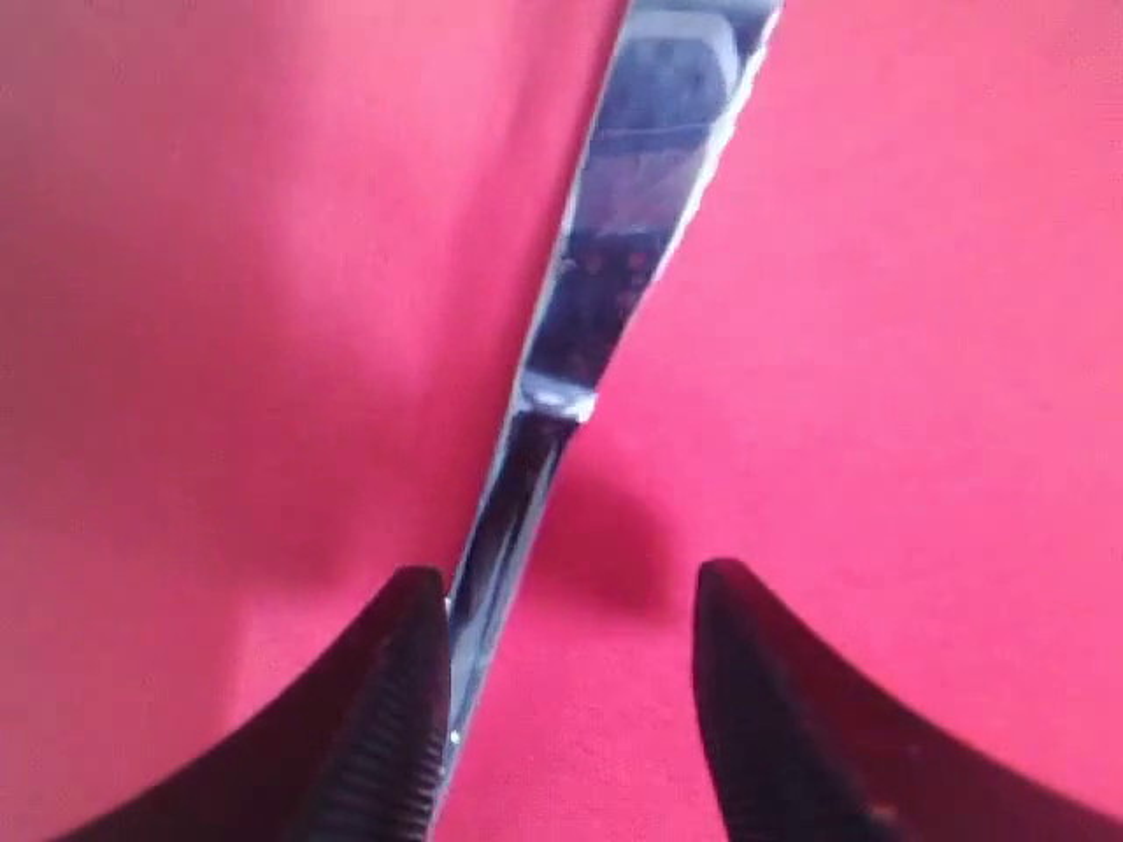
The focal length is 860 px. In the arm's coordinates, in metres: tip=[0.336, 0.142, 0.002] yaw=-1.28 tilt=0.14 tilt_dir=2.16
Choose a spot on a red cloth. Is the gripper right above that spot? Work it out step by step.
Red cloth: at (278, 211)
Spot straight below the gripper: (577, 582)
Offset right in the picture ≈ -0.045 m
Offset up in the picture ≈ 0.053 m
Picture right, in the arm's axes = (cos(yaw), sin(yaw)) = (cos(-1.28), sin(-1.28)) = (0.287, -0.958)
Picture up, in the arm's axes = (-sin(yaw), cos(yaw)) = (0.958, 0.287)
Move = offset right · picture right + offset up · picture up = -0.045 · (0.287, -0.958) + 0.053 · (0.958, 0.287) = (0.038, 0.058) m
New position = tip + move = (0.336, 0.142) + (0.038, 0.058) = (0.374, 0.200) m
Distance to move = √(0.038² + 0.058²) = 0.069 m
Lined up (within 0.02 m)? 0.069 ≥ 0.02, so no
